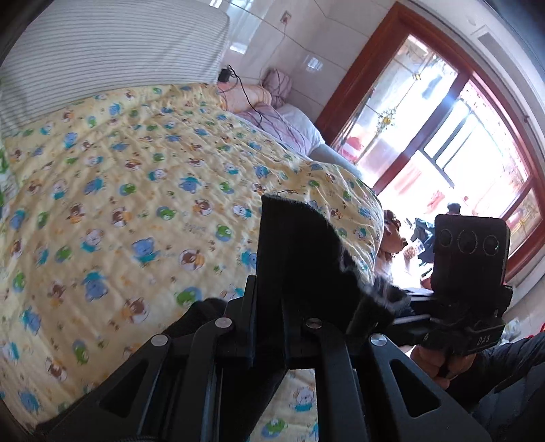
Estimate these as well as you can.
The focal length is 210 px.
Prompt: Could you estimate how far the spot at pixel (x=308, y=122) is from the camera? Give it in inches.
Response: 53.7 in

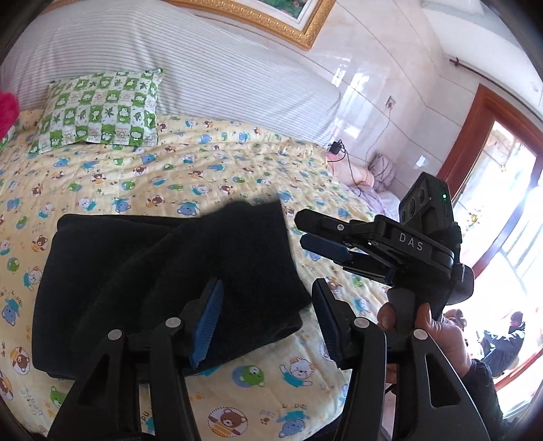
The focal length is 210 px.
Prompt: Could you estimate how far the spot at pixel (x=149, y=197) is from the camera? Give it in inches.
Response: 11.7 in

